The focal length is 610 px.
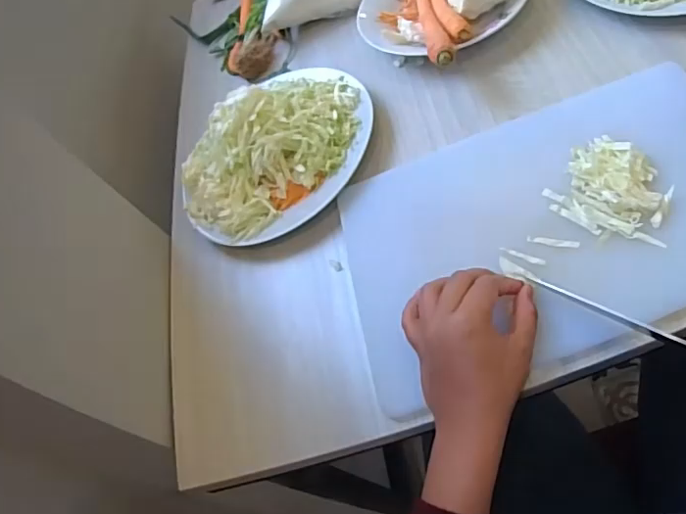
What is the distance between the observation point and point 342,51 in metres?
0.699

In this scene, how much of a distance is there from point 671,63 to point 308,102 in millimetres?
361

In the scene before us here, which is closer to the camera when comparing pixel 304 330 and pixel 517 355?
pixel 517 355

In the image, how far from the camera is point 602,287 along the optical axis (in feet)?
1.368

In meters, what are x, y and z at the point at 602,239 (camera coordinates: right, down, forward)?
(0.199, -0.013, 0.434)

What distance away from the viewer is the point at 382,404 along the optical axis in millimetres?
456

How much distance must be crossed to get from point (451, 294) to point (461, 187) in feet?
0.453

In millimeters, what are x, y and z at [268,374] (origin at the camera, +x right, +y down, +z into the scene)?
(-66, 102, 520)

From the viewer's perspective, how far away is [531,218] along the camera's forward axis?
47.0 centimetres

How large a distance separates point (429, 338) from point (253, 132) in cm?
28.1

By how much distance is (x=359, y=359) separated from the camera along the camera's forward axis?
1.587ft

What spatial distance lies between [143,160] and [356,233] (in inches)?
13.36

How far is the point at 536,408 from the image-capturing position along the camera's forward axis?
2.021 feet

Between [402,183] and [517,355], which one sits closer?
[517,355]

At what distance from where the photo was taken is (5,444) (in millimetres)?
471

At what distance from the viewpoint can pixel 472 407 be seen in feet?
1.271

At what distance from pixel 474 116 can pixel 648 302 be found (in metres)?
0.255

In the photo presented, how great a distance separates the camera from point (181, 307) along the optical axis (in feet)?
1.991

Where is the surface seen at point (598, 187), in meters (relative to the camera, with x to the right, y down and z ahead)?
(0.199, -0.055, 0.442)

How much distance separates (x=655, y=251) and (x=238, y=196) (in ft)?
1.260

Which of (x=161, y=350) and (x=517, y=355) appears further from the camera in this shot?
(x=161, y=350)
